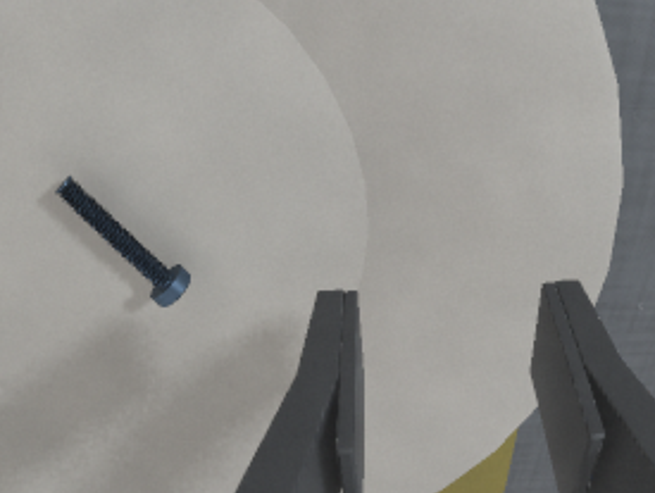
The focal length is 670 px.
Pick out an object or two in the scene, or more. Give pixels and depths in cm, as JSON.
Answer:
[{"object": "bolt", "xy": [127, 244], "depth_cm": 15.8}, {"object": "plate", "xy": [165, 46], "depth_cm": 13.8}]

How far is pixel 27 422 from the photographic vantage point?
0.685 ft

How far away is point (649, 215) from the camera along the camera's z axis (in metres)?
0.160

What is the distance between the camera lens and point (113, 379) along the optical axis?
0.197 meters

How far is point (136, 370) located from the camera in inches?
7.62

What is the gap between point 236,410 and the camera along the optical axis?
0.659ft

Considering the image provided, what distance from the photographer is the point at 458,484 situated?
0.739ft

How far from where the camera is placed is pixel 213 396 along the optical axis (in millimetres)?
198

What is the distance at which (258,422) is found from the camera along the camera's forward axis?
0.201 m
